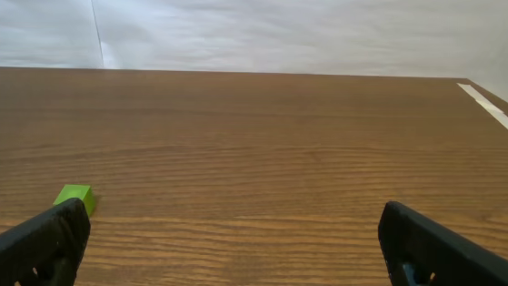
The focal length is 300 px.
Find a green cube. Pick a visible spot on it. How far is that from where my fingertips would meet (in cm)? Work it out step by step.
Where the fingertips would meet: pixel (232, 216), depth ≈ 9.9 cm
Green cube: pixel (73, 190), depth ≈ 30.1 cm
Ahead = object depth - fingertip depth = 30.1 - 9.9 = 20.2 cm
Right of the fingertips ≈ -16.2 cm
Down from the fingertips ≈ 3.6 cm
Distance = sqrt(ahead^2 + right^2 + down^2) = sqrt(20.2^2 + (-16.2)^2 + 3.6^2) = 26.1 cm
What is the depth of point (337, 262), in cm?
27.4
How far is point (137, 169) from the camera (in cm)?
37.2
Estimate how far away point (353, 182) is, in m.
0.37
